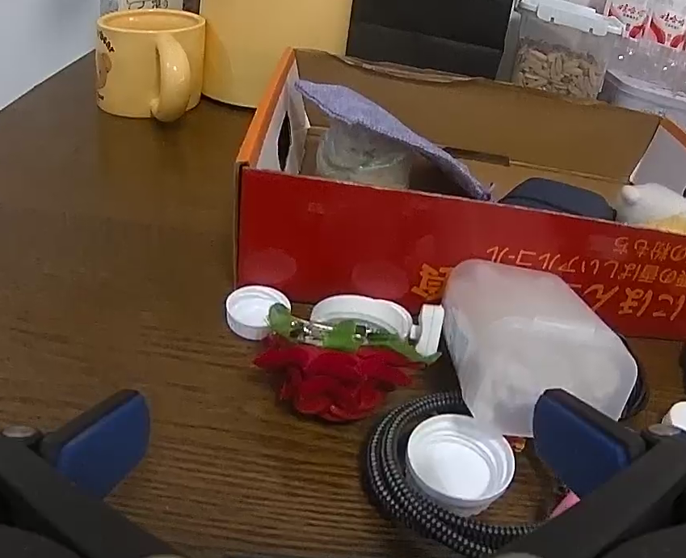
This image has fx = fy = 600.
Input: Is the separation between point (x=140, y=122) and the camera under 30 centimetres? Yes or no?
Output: No.
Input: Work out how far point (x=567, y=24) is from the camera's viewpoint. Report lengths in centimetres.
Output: 56.2 centimetres.
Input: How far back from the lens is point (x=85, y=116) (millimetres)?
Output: 469 millimetres.
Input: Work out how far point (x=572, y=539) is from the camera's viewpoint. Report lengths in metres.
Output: 0.068 metres.
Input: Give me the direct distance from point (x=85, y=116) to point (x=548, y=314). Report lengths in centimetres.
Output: 41.4 centimetres.
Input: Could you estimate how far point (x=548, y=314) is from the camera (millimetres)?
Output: 227 millimetres.
